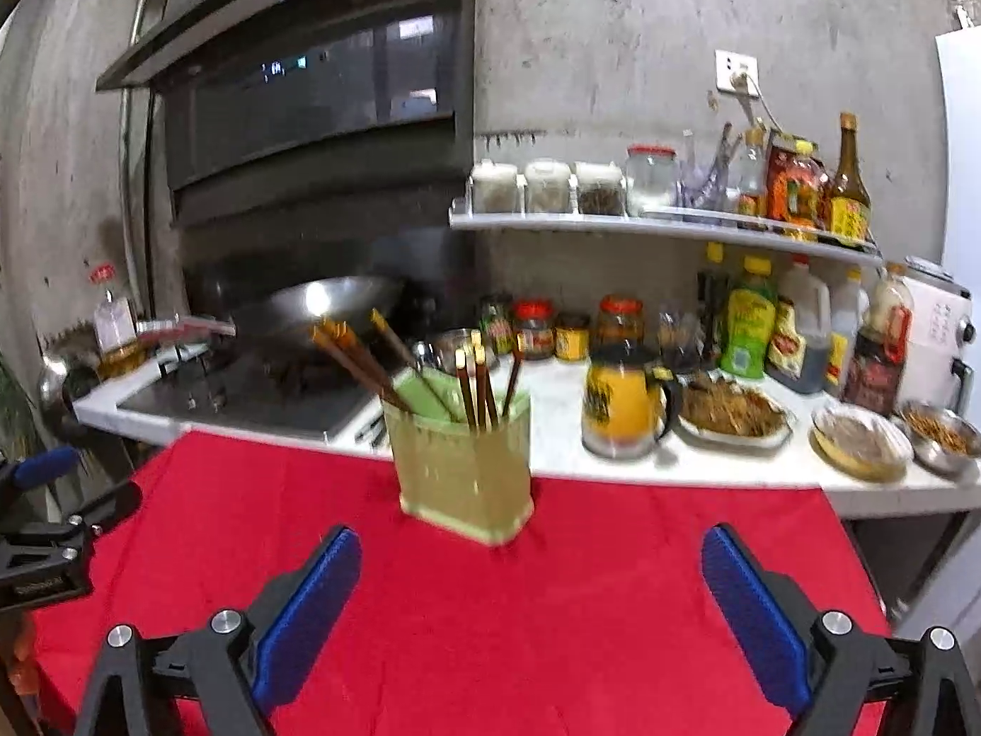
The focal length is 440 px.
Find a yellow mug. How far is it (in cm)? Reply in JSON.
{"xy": [628, 421], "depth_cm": 51.9}
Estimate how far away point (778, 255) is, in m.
0.705
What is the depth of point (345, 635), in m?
0.313
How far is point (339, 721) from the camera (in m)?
0.240
